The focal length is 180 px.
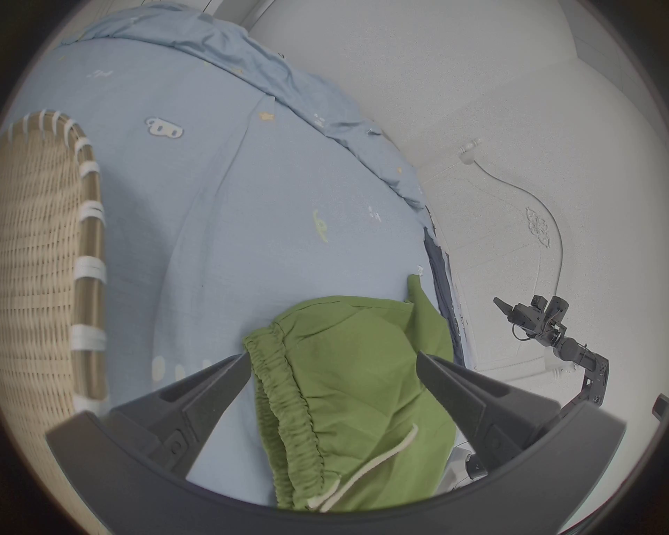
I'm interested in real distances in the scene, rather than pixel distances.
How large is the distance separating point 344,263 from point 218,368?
209 millimetres

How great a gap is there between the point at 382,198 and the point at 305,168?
0.961 feet

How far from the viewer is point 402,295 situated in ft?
1.190

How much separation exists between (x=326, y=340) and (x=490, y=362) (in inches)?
39.34

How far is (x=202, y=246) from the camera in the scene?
0.130 m

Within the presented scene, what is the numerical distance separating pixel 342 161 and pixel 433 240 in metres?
0.664

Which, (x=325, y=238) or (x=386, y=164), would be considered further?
(x=386, y=164)

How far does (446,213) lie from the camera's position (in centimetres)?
98.0

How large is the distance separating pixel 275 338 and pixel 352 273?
0.515 ft

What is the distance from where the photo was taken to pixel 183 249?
0.383 feet

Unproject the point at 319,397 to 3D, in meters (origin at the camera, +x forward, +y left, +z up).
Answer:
(0.130, 0.013, -0.107)

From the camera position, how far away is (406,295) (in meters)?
0.376

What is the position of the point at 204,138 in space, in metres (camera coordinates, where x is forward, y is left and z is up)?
(0.156, 0.155, 0.154)

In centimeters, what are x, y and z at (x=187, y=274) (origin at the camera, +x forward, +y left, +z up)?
(11.4, 11.2, -0.5)

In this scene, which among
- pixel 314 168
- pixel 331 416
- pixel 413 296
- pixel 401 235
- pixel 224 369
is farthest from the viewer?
pixel 401 235

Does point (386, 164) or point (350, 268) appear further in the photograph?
point (386, 164)

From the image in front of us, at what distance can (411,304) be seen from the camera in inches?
12.58

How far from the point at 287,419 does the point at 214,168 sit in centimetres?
24.2

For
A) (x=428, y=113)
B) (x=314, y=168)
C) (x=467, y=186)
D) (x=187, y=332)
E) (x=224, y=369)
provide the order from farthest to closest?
1. (x=428, y=113)
2. (x=467, y=186)
3. (x=314, y=168)
4. (x=187, y=332)
5. (x=224, y=369)

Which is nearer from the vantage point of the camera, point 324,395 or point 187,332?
point 187,332

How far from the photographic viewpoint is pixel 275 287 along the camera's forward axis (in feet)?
0.550

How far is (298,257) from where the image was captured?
20.2cm

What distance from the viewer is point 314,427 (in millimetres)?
109
